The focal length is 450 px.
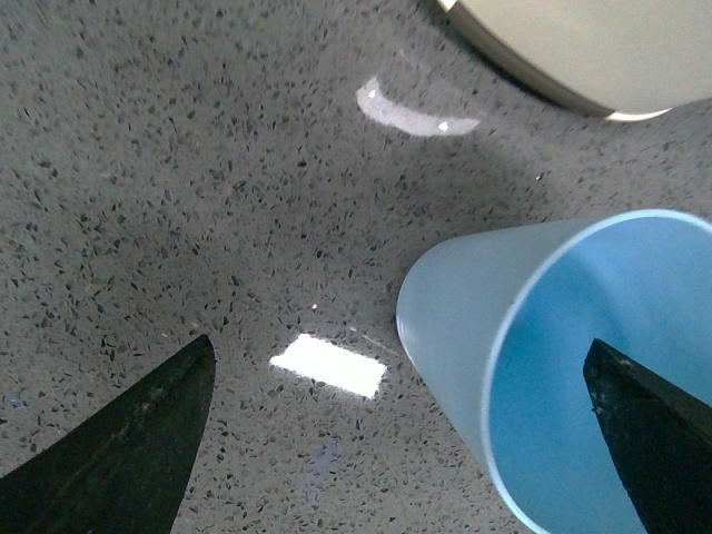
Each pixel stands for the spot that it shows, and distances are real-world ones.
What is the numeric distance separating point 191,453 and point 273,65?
0.395 feet

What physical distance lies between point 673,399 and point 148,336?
14.1cm

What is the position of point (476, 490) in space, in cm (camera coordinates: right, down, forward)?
(5.1, 9.2, 18.7)

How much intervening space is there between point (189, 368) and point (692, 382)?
0.126m

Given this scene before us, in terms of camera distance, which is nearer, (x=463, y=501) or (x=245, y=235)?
(x=245, y=235)

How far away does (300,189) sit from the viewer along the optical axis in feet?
0.503

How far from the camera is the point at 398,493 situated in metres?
0.177

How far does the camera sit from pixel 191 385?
0.087 meters

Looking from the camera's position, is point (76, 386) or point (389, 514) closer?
point (76, 386)

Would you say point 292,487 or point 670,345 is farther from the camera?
point 292,487

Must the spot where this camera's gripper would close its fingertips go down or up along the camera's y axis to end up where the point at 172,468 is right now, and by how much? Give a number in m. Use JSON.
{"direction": "down", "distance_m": 0.018}

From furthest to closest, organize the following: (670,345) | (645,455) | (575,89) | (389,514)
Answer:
1. (389,514)
2. (575,89)
3. (670,345)
4. (645,455)

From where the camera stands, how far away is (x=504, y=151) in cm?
17.3

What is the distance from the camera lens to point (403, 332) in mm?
153

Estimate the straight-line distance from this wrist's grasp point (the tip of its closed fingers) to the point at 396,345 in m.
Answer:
0.068

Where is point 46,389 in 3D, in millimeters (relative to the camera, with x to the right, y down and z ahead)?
(-97, 37, 139)

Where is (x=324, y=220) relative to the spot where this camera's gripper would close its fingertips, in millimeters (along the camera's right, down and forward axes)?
(-21, -37, 55)

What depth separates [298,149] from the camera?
0.152m

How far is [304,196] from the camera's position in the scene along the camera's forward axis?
6.06 inches

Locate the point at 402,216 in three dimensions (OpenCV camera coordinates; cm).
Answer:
(1.7, -2.1, 16.4)

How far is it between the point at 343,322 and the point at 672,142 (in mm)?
167

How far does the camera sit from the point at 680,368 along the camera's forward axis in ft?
0.394

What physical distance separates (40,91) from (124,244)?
5.0 cm

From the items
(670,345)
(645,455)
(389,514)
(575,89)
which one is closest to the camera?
(645,455)

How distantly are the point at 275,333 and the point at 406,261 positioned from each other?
55 mm

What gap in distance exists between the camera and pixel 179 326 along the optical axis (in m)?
0.147

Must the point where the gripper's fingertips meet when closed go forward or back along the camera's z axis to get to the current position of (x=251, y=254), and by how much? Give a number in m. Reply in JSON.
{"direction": "forward", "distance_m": 0.049}
